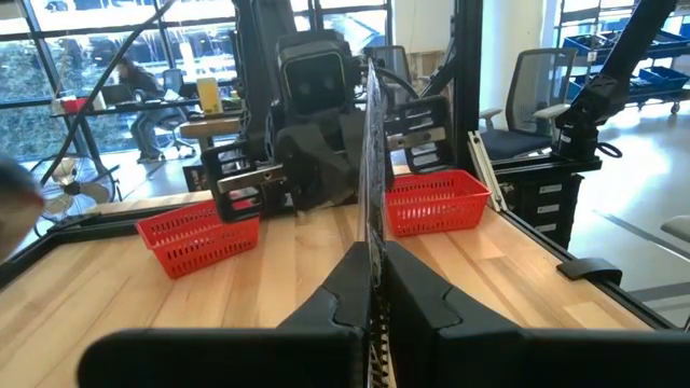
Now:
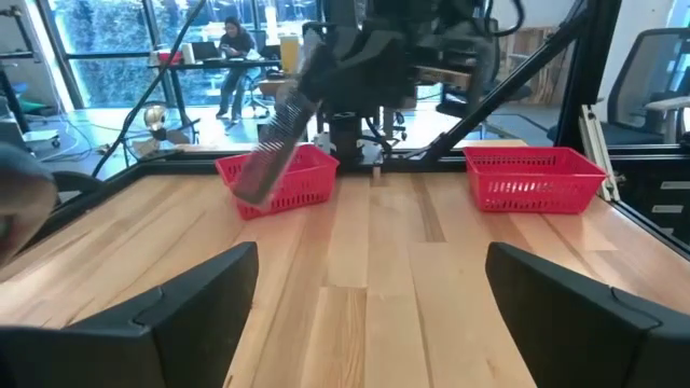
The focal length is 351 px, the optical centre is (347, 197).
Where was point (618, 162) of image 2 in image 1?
[503, 175]
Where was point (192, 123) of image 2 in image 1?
[109, 171]
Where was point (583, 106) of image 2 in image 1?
[469, 132]
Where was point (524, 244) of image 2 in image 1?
[432, 262]
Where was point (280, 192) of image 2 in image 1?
[207, 246]
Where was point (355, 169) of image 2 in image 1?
[280, 211]
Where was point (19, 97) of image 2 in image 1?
out of view
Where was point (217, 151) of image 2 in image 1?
[137, 209]
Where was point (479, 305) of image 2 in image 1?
hidden
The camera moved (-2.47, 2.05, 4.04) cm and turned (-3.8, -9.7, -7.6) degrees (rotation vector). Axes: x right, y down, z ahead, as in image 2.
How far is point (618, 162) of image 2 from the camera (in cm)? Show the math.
Match in image 1: (503, 175)
Lens distortion: small
With the camera's turn undone = (503, 175) rotated by (3.8, 9.7, 7.6) degrees = (585, 175)
Shift in x = 585 - 618 = -33 px
Pixels from centre = 585 - 347 = 238 px
Depth = (focal length · move right - pixels from centre · move ahead) / shift = (351 · (-2.47) - 238 · 4.04) / (-33) = (-866.97 - 961.52) / (-33) = -1828.49 / (-33) = 55.4 cm
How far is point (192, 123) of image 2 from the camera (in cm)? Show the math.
Match in image 1: (109, 171)
Lens distortion: small
With the camera's turn undone = (109, 171) rotated by (3.8, 9.7, 7.6) degrees = (192, 126)
Shift in y = 126 - 123 = 3 px, too small to triangulate
Estimated depth ≈ 340.7 cm
